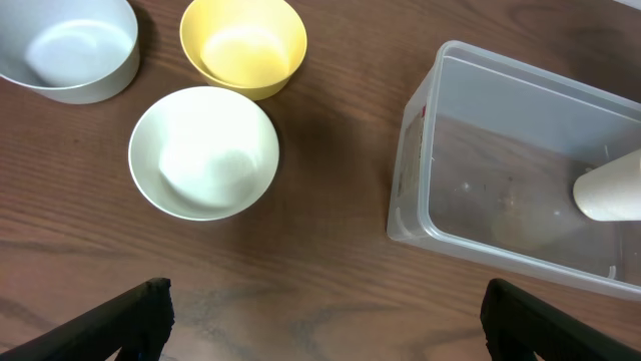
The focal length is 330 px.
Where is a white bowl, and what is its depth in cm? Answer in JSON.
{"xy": [203, 143], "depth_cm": 31.3}
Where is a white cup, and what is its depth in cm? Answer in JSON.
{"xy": [608, 186], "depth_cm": 33.4}
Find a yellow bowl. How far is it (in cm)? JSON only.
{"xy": [243, 36], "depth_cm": 36.0}
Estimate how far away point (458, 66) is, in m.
0.305
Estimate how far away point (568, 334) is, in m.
0.063
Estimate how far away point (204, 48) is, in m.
0.341
